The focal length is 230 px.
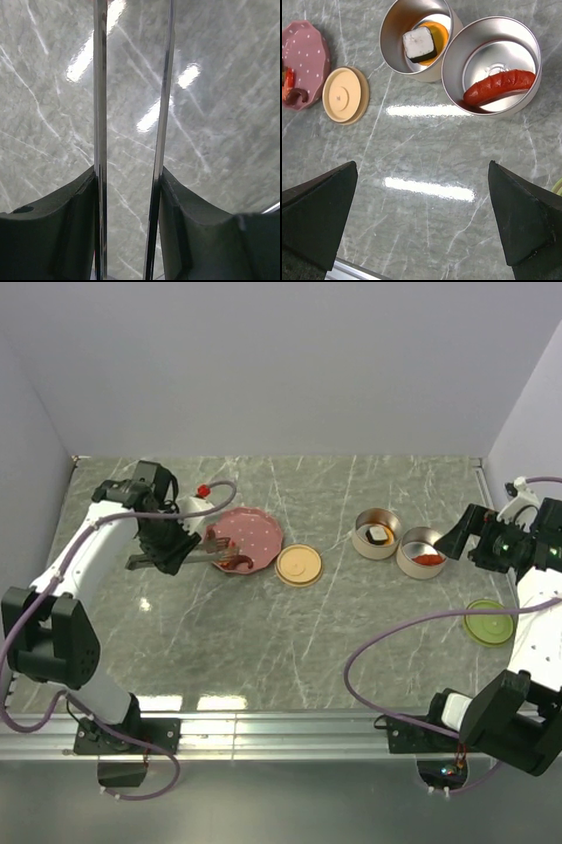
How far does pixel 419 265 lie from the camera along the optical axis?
1.279ft

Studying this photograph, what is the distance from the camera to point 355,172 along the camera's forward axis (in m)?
0.150

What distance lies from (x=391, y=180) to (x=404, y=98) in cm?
14.7

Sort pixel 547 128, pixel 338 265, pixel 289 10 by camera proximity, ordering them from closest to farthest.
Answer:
pixel 547 128, pixel 338 265, pixel 289 10

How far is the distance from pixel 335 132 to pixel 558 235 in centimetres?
47.0

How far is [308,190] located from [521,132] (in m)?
0.280

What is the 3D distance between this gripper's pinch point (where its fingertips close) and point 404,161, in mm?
252

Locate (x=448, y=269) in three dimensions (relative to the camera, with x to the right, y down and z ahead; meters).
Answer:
(0.042, 0.207, 0.363)

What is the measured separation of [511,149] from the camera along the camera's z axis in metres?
0.313

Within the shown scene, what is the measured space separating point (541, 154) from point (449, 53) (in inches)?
7.04

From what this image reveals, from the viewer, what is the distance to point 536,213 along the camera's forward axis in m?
0.080

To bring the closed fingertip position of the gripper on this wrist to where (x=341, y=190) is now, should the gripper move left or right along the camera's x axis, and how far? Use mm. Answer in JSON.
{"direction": "left", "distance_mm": 43}

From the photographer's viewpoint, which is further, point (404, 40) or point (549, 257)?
point (404, 40)

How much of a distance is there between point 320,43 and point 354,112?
0.580ft

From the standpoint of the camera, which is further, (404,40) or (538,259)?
(404,40)

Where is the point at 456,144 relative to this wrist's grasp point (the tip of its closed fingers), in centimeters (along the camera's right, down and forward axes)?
(5.4, -1.1, 20.3)

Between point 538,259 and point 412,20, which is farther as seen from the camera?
point 412,20

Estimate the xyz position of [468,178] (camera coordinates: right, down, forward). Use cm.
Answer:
(7.0, 5.8, 34.4)

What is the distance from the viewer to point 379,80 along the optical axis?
1.386 ft

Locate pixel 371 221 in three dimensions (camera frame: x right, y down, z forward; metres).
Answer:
(-0.097, 0.155, 0.440)

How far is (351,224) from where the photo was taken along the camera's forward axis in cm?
46.5

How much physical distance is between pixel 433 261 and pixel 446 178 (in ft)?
0.464

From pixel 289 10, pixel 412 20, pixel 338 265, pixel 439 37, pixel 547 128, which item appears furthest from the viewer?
pixel 289 10

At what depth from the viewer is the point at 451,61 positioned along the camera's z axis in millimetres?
304

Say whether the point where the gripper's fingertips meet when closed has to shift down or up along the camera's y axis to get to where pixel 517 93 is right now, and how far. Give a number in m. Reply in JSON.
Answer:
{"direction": "up", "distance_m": 0.079}

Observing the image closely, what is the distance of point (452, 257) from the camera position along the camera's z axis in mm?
360

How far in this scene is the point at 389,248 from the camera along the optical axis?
0.420 metres
